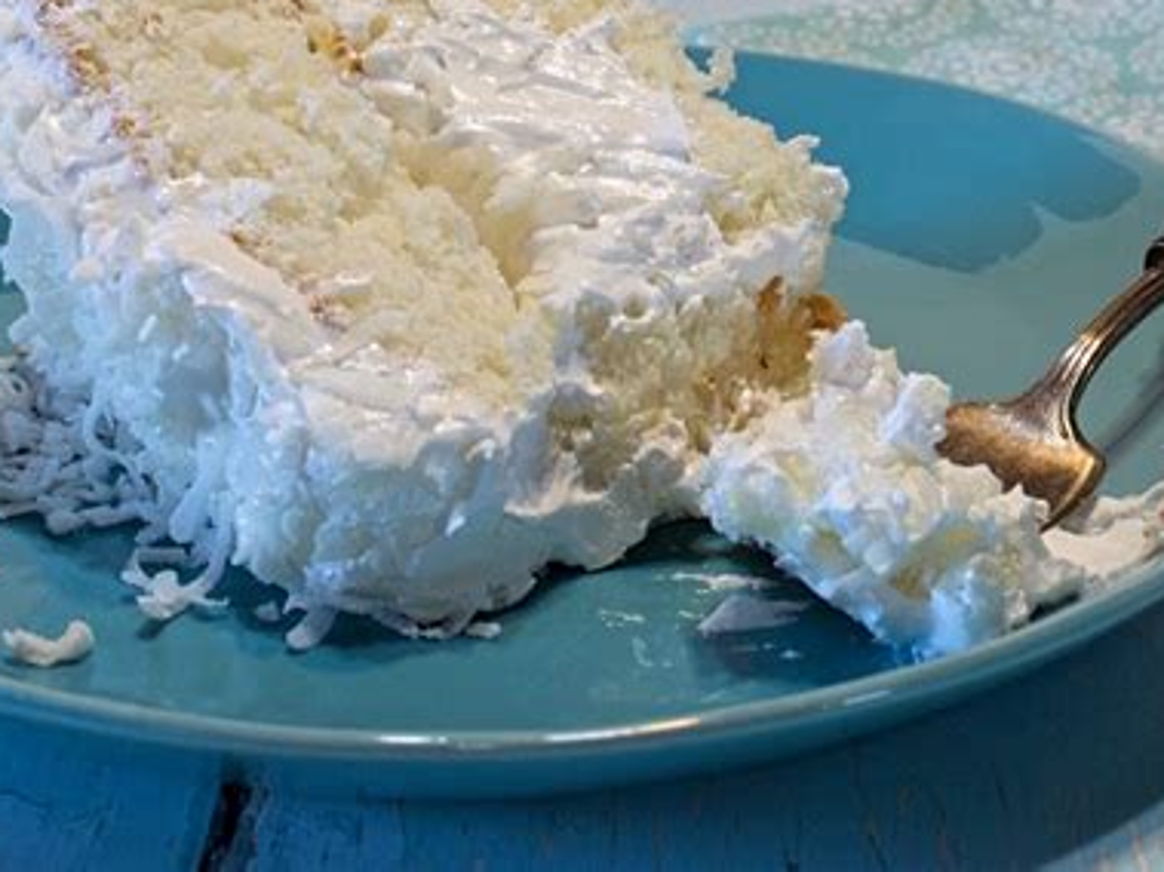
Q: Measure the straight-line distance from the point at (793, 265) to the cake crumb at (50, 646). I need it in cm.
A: Approximately 14.1 cm.
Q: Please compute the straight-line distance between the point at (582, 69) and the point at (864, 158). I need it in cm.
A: Approximately 9.1 cm.
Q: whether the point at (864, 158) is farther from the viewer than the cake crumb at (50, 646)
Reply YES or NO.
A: YES.
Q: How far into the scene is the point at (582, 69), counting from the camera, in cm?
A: Approximately 60.3 cm.
